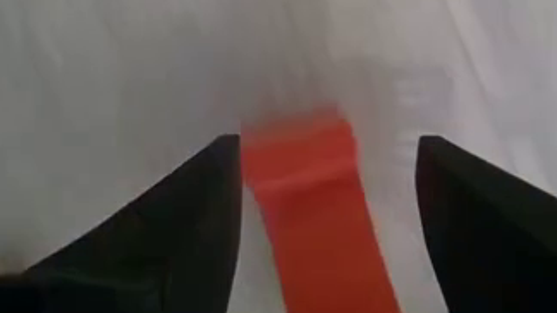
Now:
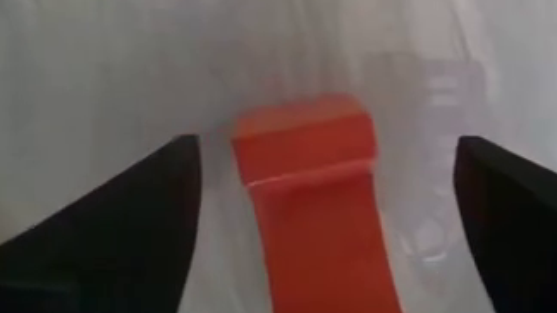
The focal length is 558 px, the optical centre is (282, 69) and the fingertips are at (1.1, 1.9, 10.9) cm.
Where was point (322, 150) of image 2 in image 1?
[313, 153]
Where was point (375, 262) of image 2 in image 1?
[366, 246]
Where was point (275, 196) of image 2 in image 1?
[277, 198]
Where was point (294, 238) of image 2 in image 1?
[296, 230]
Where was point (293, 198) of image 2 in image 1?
[292, 198]
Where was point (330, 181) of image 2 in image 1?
[322, 181]
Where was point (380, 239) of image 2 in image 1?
[371, 229]
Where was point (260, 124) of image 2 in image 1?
[258, 135]
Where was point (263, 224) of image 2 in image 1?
[269, 221]
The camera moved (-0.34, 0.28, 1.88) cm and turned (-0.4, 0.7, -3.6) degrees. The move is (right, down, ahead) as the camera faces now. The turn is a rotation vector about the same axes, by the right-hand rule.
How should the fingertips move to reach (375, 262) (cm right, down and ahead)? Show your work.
Match in image 1: (366, 246)
Lens distortion: small
Corrected for the turn = (366, 246) rotated by (0.4, -0.7, 3.6) degrees = (348, 246)
Disparity in x = 348 - 375 = -27 px
Pixels from centre = 348 - 282 = 66 px
Depth = (focal length * move right - pixels from centre * move ahead) / disparity = (558 * (-0.34) - 66 * 1.88) / (-27) = (-189.72 - 124.08) / (-27) = -313.8 / (-27) = 11.6 cm
Right of the camera = (x - centre x) * depth / focal length = (375 - 282) * 11.6 / 558 = 1.9 cm
Down from the camera = (y - centre y) * depth / focal length = (262 - 69) * 11.6 / 558 = 4.0 cm
Offset = (right, down, depth) - fingertips = (1.9, 4.0, 11.6) - (1.1, 1.9, 10.9) = (0.8, 2.1, 0.7) cm
Between the fingers? no
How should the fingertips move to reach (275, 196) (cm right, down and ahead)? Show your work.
Match in image 1: (277, 198)
Lens distortion: small
Corrected for the turn = (277, 198) rotated by (0.4, -0.7, 3.6) degrees = (262, 193)
Disparity in x = 262 - 275 = -13 px
Pixels from centre = 262 - 282 = -20 px
Depth = (focal length * move right - pixels from centre * move ahead) / disparity = (558 * (-0.34) - (-20) * 1.88) / (-13) = (-189.72 - (-37.6)) / (-13) = -152.12 / (-13) = 11.7 cm
Right of the camera = (x - centre x) * depth / focal length = (275 - 282) * 11.7 / 558 = -0.1 cm
Down from the camera = (y - centre y) * depth / focal length = (196 - 69) * 11.7 / 558 = 2.7 cm
Offset = (right, down, depth) - fingertips = (-0.1, 2.7, 11.7) - (1.1, 1.9, 10.9) = (-1.2, 0.8, 0.8) cm
Between the fingers? maybe
